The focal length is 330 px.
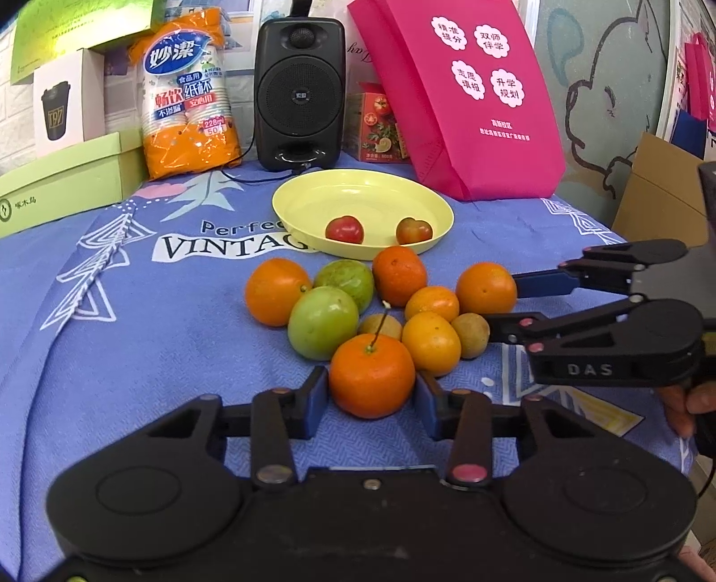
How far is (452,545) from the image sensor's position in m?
0.04

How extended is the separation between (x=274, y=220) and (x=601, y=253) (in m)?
0.29

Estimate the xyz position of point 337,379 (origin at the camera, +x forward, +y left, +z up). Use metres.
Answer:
(0.143, 0.014, -0.037)

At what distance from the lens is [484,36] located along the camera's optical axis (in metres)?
0.42

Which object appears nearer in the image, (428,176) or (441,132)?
(441,132)

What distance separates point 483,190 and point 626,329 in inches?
13.03

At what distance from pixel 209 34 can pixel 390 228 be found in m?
0.42

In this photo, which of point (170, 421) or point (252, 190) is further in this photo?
point (252, 190)

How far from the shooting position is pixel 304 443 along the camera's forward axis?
0.14 m

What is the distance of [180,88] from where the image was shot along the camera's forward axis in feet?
1.15

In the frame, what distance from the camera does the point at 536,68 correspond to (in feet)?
1.46

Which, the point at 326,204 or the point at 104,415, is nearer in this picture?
the point at 104,415

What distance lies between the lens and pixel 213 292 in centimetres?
21.9

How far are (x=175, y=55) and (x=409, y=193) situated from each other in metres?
0.40

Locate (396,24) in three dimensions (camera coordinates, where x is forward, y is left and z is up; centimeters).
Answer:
(34.9, -3.9, 37.7)

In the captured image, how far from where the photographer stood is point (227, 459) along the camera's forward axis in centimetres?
11.8

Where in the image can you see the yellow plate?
(309, 197)

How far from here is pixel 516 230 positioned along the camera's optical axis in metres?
0.36
